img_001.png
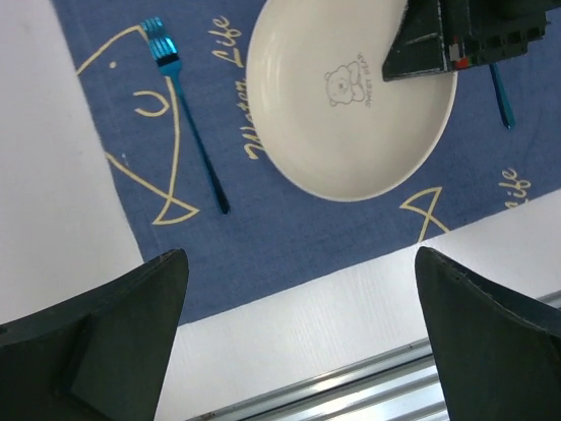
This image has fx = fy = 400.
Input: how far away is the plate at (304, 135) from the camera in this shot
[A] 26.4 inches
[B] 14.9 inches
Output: B
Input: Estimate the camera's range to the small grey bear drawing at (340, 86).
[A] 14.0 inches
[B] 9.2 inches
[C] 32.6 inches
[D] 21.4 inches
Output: A
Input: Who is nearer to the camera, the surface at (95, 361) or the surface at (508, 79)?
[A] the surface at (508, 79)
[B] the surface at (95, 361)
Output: B
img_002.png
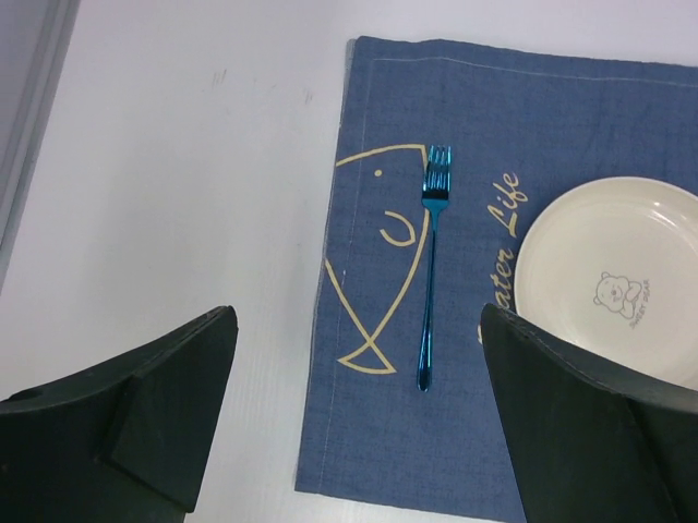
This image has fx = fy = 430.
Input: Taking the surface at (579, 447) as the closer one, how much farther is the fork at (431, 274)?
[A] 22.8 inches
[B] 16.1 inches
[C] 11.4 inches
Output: C
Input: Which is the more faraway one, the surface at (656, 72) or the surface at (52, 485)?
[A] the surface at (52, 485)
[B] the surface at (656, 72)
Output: B
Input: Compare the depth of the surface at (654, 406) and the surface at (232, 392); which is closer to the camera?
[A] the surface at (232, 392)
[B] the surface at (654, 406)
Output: B
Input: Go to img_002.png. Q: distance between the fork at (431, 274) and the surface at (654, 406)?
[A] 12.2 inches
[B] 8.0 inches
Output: A
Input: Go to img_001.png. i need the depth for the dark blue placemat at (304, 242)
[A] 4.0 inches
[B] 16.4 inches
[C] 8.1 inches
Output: B
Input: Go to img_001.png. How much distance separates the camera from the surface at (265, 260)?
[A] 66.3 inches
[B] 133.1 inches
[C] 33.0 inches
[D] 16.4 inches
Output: D
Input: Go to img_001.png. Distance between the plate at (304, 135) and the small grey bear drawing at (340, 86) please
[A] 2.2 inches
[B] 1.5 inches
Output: A
